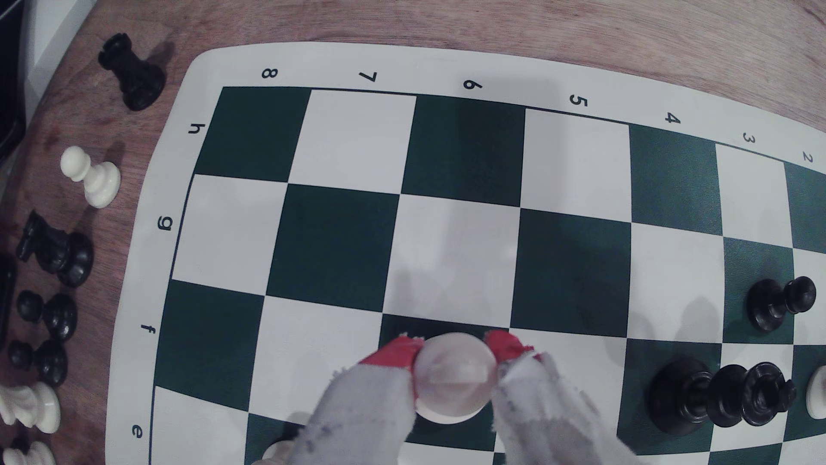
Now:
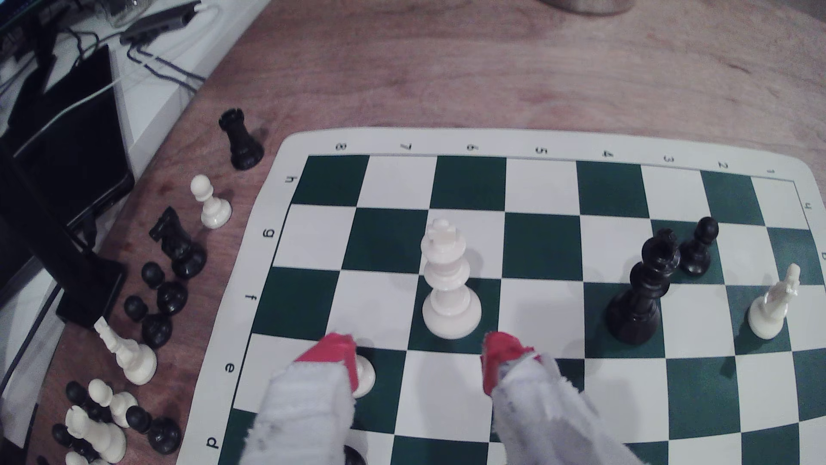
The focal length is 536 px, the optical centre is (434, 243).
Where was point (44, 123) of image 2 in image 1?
out of view
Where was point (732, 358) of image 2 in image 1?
[779, 445]
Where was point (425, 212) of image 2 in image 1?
[394, 199]
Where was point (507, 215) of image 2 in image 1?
[524, 213]
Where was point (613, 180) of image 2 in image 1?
[678, 165]
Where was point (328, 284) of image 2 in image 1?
[248, 318]
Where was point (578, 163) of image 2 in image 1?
[632, 129]
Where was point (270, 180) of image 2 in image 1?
[169, 129]
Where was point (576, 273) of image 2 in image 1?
[619, 324]
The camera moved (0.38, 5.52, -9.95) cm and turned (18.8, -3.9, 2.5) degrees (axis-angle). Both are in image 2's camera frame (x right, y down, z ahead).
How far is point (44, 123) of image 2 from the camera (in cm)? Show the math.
In image 1: out of view, so can't triangulate
Estimated depth ≈ 37.1 cm
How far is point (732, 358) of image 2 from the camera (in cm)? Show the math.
In image 1: (779, 445)
Lens distortion: too large to triangulate
Estimated depth ≈ 19.5 cm
